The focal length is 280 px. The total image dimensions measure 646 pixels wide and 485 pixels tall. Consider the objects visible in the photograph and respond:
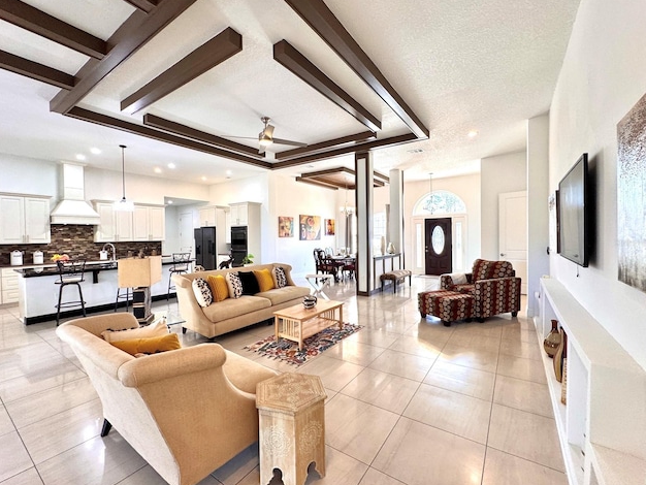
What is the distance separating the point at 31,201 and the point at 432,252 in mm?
10669

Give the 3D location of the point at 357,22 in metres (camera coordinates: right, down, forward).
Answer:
(0.31, -1.98, 2.51)

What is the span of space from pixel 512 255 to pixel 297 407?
258 inches

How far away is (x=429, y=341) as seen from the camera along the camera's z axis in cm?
360

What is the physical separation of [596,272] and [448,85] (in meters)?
2.88

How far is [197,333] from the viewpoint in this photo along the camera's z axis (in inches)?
156

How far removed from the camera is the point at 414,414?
215cm

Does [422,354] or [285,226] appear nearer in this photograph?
[422,354]

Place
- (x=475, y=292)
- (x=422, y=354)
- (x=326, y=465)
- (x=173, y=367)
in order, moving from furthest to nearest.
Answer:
(x=475, y=292) > (x=422, y=354) > (x=326, y=465) > (x=173, y=367)

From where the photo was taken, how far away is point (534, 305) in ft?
14.5

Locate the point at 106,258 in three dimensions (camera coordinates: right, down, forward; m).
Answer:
(-5.51, 0.41, 7.18)

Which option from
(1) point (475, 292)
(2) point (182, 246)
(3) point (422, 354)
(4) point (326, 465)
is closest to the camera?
(4) point (326, 465)

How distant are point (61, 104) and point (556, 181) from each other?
6.34 meters

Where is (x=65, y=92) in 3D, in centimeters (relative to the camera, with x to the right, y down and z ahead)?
(-319, -186, 349)

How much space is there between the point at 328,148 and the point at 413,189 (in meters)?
4.85

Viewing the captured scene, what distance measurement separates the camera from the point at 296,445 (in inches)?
57.0

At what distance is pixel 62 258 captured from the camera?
5272 mm

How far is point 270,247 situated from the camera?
8.17 metres

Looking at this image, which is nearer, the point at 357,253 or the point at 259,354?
the point at 259,354

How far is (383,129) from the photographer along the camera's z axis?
5155 millimetres

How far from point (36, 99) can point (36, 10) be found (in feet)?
6.84

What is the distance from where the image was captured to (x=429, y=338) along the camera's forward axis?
3.67 m

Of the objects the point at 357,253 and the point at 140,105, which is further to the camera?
the point at 357,253
